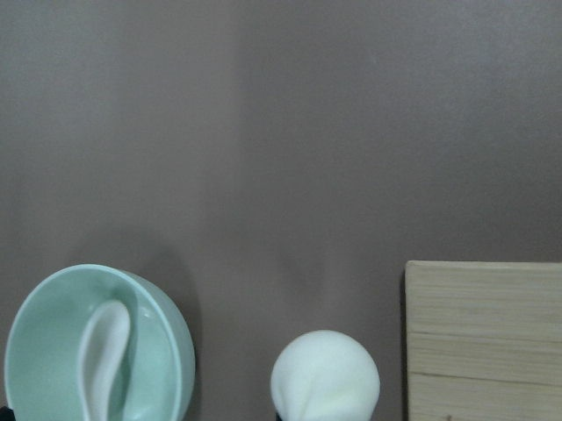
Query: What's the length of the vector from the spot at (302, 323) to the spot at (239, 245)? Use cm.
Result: 7.1
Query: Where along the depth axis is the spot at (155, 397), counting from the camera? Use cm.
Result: 29.5
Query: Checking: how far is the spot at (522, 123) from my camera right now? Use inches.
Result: 9.8
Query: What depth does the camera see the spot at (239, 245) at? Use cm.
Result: 29.4
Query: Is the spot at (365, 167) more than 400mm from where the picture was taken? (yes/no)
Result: No.
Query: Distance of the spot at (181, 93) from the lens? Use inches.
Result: 12.6
